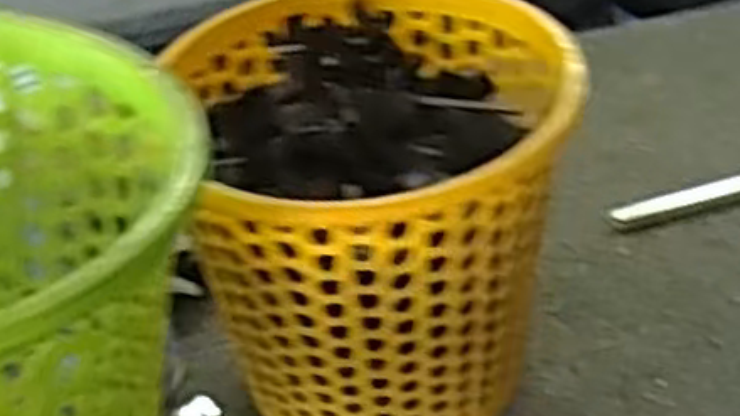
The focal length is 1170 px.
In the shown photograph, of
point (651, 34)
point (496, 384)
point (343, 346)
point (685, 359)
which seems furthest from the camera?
point (651, 34)

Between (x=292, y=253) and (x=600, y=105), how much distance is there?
0.451 meters

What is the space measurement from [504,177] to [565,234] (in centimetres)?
27.8

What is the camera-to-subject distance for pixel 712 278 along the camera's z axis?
2.356ft

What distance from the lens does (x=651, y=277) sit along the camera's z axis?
2.367 ft

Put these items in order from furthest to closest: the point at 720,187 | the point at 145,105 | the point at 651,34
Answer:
1. the point at 651,34
2. the point at 720,187
3. the point at 145,105

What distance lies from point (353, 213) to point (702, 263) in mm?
335

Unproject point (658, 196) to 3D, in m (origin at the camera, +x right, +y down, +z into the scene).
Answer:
(0.191, -0.008, 0.784)

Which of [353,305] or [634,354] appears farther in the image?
[634,354]

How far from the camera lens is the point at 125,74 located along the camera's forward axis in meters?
0.481

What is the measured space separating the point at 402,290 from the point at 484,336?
0.221ft

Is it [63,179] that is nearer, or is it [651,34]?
[63,179]

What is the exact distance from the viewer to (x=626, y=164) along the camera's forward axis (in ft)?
2.660

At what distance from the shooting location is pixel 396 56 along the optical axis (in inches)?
24.23

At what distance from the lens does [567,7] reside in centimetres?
193.8

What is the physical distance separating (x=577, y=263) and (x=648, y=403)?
12.5 cm

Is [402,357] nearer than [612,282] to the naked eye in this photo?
Yes

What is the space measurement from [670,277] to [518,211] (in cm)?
24.3

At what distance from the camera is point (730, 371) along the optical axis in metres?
0.651

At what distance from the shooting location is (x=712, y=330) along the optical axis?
0.680 meters

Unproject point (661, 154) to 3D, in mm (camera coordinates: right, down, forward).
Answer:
(203, -37, 822)

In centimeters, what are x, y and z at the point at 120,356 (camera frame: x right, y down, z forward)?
(-8.7, 5.2, 40.4)

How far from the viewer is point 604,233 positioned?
757mm
